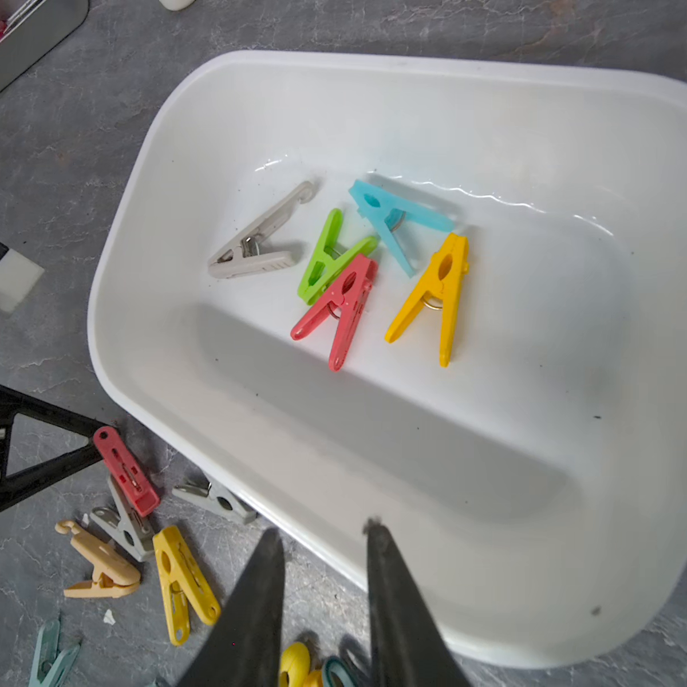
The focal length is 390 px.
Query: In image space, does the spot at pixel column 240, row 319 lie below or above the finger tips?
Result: Above.
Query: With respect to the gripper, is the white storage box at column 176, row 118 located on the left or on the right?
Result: Left.
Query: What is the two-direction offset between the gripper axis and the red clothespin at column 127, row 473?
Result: Left 12 cm and down 9 cm.
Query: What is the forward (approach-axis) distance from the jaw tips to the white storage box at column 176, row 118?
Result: Around 16 cm.
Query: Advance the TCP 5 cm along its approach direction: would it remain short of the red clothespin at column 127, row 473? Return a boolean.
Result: True
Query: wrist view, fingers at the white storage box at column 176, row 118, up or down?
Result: Up.
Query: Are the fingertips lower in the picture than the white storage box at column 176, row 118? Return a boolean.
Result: True.
